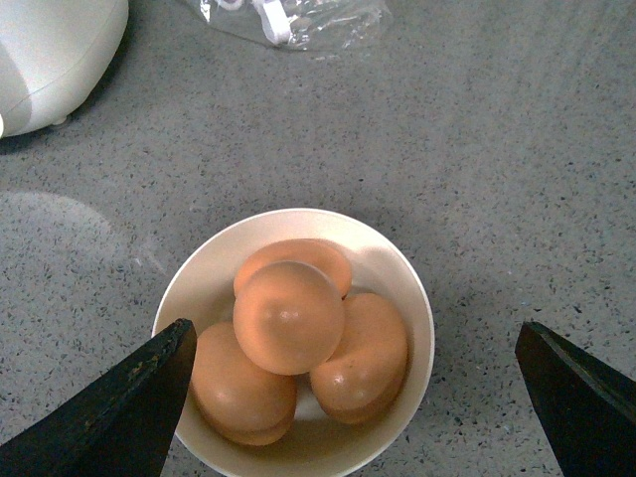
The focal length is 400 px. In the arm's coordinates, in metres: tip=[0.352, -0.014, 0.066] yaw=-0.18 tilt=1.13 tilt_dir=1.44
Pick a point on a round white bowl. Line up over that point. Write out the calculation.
Round white bowl: at (321, 447)
Spot straight below the gripper: (353, 396)
Error right in the picture ~ -0.013 m
Error up in the picture ~ -0.016 m
Picture right, in the arm's axes = (cos(yaw), sin(yaw)) = (cos(-0.18), sin(-0.18)) = (0.984, -0.179)
Picture up, in the arm's axes = (-sin(yaw), cos(yaw)) = (0.179, 0.984)
Move = error right * picture right + error up * picture up = -0.013 * (0.984, -0.179) + (-0.016) * (0.179, 0.984) = (-0.016, -0.013) m
Target = tip + move = (0.352, -0.014) + (-0.016, -0.013) = (0.336, -0.027) m
Length of the move = sqrt((-0.016)**2 + (-0.013)**2) = 0.021 m
Lined up before moving (within 0.02 m)? 0.021 >= 0.02, so no
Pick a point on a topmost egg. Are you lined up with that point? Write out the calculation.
Topmost egg: at (314, 252)
Spot straight below the gripper: (353, 396)
Error right in the picture ~ -0.016 m
Error up in the picture ~ 0.064 m
Picture right, in the arm's axes = (cos(yaw), sin(yaw)) = (cos(-0.18), sin(-0.18)) = (0.984, -0.179)
Picture up, in the arm's axes = (-sin(yaw), cos(yaw)) = (0.179, 0.984)
Move = error right * picture right + error up * picture up = -0.016 * (0.984, -0.179) + 0.064 * (0.179, 0.984) = (-0.004, 0.066) m
Target = tip + move = (0.352, -0.014) + (-0.004, 0.066) = (0.348, 0.052) m
Length of the move = sqrt((-0.004)**2 + 0.066**2) = 0.066 m
Lined up (within 0.02 m)? 0.066 >= 0.02, so no
